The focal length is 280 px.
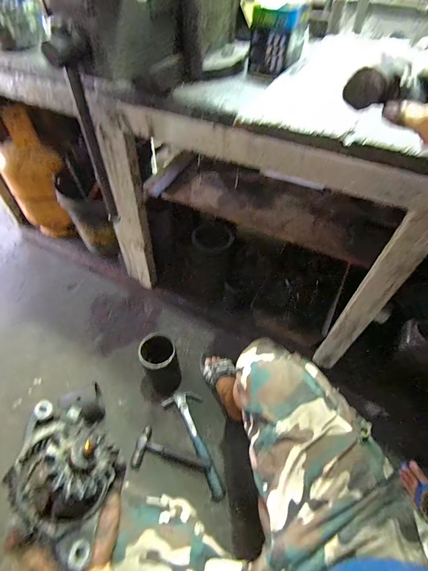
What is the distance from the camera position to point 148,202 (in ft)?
3.363

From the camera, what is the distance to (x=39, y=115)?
1029mm

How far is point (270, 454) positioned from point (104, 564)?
26.9 centimetres

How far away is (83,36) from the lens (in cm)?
43.3

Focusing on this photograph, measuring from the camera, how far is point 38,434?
14.38 inches

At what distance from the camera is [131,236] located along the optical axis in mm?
1028

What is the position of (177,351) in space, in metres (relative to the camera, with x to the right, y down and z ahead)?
(-0.147, 0.267, 1.148)

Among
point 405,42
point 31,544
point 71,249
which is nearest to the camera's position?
point 31,544

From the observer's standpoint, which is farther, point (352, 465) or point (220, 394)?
point (220, 394)

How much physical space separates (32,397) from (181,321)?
59.6 cm

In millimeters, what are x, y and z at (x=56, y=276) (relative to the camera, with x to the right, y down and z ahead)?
(-729, -42, 1312)

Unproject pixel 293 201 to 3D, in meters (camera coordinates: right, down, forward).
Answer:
(0.245, -0.259, 0.880)

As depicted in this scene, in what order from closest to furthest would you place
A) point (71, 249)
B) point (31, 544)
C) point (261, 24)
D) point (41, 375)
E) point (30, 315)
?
1. point (31, 544)
2. point (261, 24)
3. point (41, 375)
4. point (30, 315)
5. point (71, 249)

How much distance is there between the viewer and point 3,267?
1403 mm

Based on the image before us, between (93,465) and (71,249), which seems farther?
(71,249)

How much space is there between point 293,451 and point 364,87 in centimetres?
49.8

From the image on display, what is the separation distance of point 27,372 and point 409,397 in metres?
1.369

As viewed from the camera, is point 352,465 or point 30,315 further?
point 30,315

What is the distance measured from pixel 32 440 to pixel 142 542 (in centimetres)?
20.3

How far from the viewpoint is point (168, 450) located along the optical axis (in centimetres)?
91.2

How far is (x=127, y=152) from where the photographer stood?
77.0 centimetres

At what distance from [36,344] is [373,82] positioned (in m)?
1.293

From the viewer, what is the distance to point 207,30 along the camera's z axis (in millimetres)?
577
